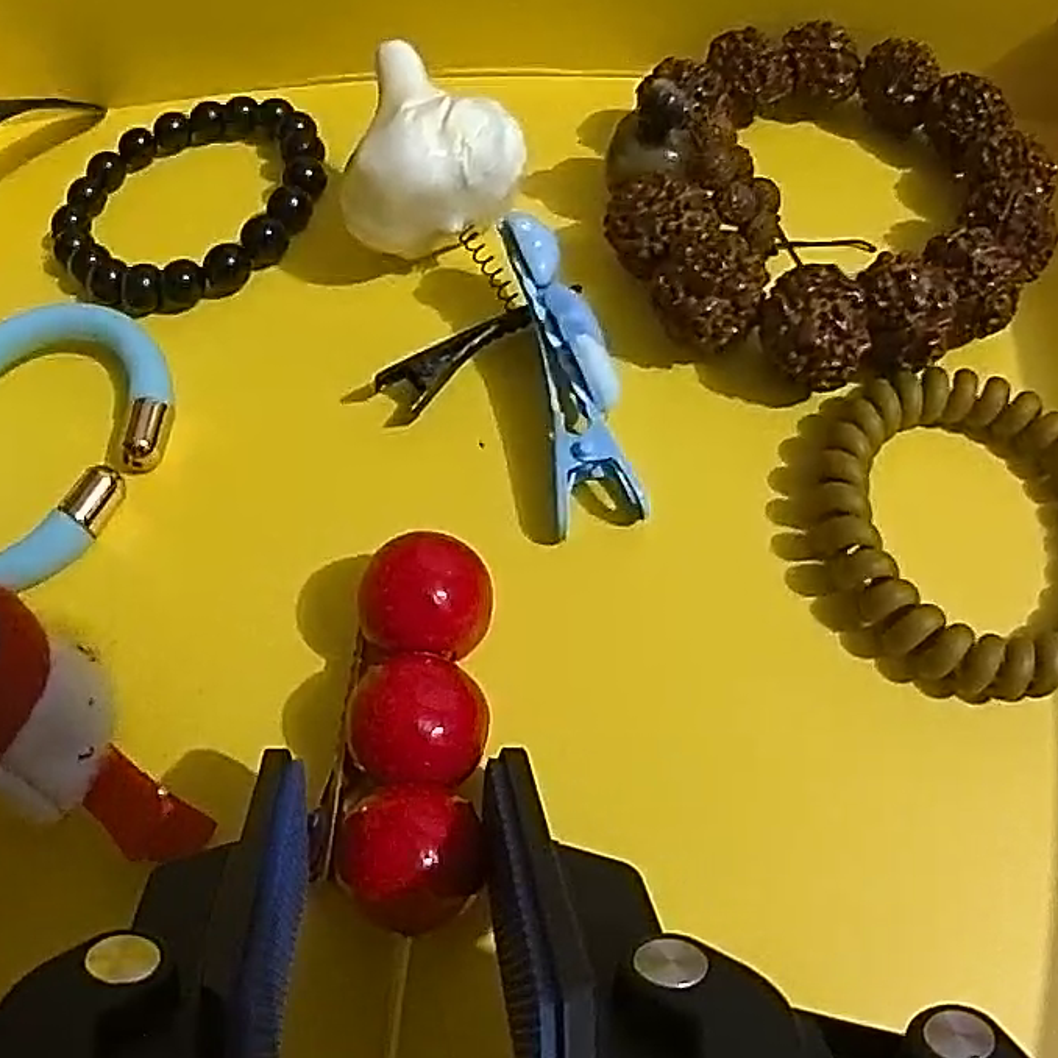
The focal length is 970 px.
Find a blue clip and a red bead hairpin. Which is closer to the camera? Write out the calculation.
Blue clip: pixel (573, 383), depth ≈ 14.8 cm
Red bead hairpin: pixel (417, 710), depth ≈ 12.2 cm
Depths: 12.2 < 14.8
Closer: red bead hairpin
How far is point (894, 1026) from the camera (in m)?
0.106
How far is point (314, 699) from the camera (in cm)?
14.7
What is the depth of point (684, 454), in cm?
15.1
